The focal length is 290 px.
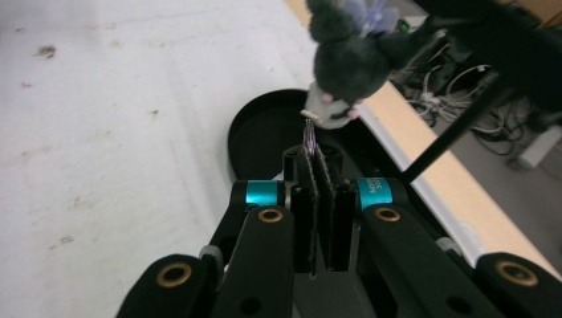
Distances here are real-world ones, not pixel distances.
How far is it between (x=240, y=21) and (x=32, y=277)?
38.1 centimetres

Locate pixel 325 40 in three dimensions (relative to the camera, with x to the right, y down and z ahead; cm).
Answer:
(3.5, -9.2, 22.2)

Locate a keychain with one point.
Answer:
(308, 135)

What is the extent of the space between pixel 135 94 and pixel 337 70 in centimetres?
22.6

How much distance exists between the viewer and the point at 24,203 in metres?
0.240

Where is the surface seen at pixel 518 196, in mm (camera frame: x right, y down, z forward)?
(1007, 157, 1203)

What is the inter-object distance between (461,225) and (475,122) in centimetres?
17.4

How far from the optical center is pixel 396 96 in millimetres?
426

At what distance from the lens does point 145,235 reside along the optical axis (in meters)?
0.243

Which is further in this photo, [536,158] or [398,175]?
[536,158]

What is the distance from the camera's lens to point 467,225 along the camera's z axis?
1.044ft

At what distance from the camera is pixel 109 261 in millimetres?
228

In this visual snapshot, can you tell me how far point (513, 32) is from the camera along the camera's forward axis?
143 mm

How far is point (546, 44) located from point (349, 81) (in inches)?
4.68

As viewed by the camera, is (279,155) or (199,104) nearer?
(279,155)

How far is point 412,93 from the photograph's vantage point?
141.5 centimetres

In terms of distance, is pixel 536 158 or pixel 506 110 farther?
pixel 506 110

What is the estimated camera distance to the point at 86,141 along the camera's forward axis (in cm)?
28.0
